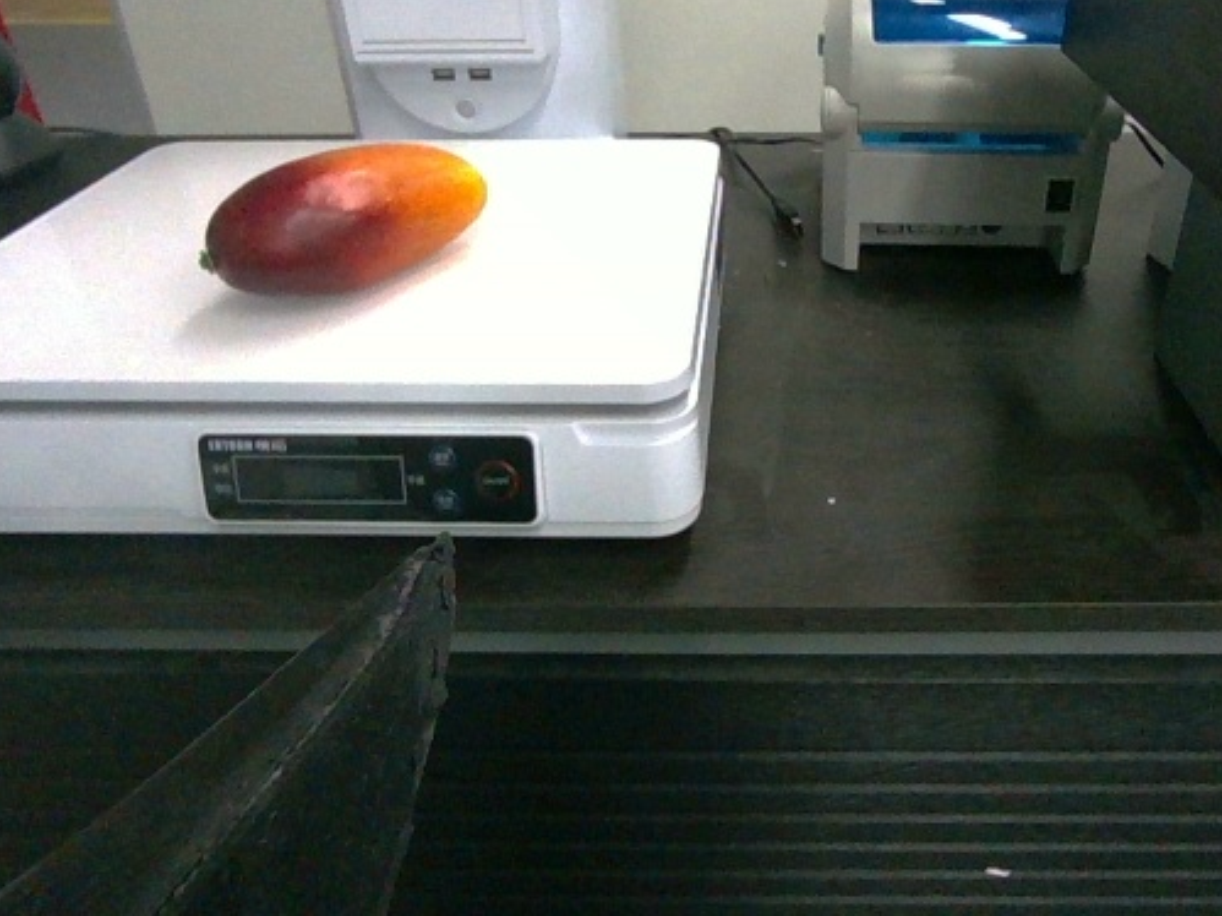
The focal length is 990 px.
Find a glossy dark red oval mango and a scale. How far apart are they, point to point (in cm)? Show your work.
Glossy dark red oval mango: at (336, 219), depth ≈ 39.7 cm
Scale: at (233, 388), depth ≈ 36.5 cm
Gap across the image ≈ 7.1 cm
Depth gap = 39.7 - 36.5 = 3.2 cm
Total distance = sqrt(gap across the image^2 + depth gap^2) = sqrt(7.1^2 + 3.2^2) = 7.8 cm
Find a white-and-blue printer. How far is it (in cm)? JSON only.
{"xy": [968, 138], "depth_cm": 60.1}
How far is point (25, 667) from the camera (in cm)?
38.9
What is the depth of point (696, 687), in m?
0.403
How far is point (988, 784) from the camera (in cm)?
43.0
